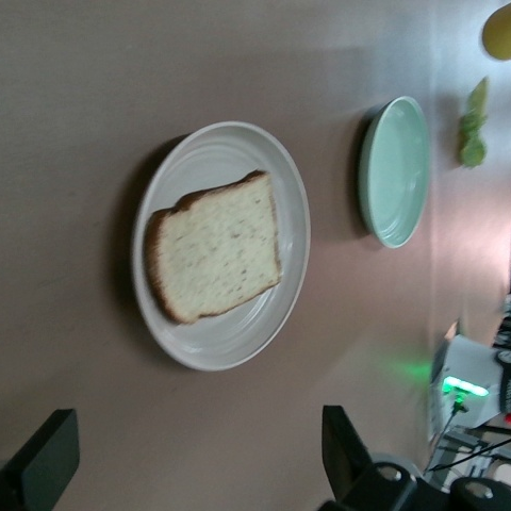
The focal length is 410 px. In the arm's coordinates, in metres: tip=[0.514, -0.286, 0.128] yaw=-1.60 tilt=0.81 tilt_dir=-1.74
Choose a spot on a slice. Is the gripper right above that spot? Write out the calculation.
Slice: at (212, 258)
Spot straight below the gripper: (55, 334)
Offset right in the image ≈ 0.121 m
Offset up in the image ≈ 0.033 m
Image right, in the arm's axes = (cos(yaw), sin(yaw)) = (cos(-1.60), sin(-1.60)) = (-0.029, -1.000)
Image up, in the arm's axes = (-sin(yaw), cos(yaw)) = (1.000, -0.029)
Move = offset right · image right + offset up · image up = 0.121 · (-0.029, -1.000) + 0.033 · (1.000, -0.029) = (0.029, -0.122) m
Goal = tip + move = (0.514, -0.286) + (0.029, -0.122) = (0.543, -0.408) m
Distance to move = √(0.029² + (-0.122)²) = 0.125 m
Lined up (within 0.02 m)? 0.125 ≥ 0.02, so no
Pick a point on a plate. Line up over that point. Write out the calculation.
Plate: at (224, 151)
Spot straight below the gripper: (55, 334)
Offset right in the image ≈ 0.147 m
Offset up in the image ≈ 0.115 m
Image right, in the arm's axes = (cos(yaw), sin(yaw)) = (cos(-1.60), sin(-1.60)) = (-0.029, -1.000)
Image up, in the arm's axes = (-sin(yaw), cos(yaw)) = (1.000, -0.029)
Move = offset right · image right + offset up · image up = 0.147 · (-0.029, -1.000) + 0.115 · (1.000, -0.029) = (0.111, -0.150) m
Goal = tip + move = (0.514, -0.286) + (0.111, -0.150) = (0.625, -0.436) m
Distance to move = √(0.111² + (-0.150)²) = 0.187 m
Lined up already (within 0.02 m)? 0.187 ≥ 0.02, so no
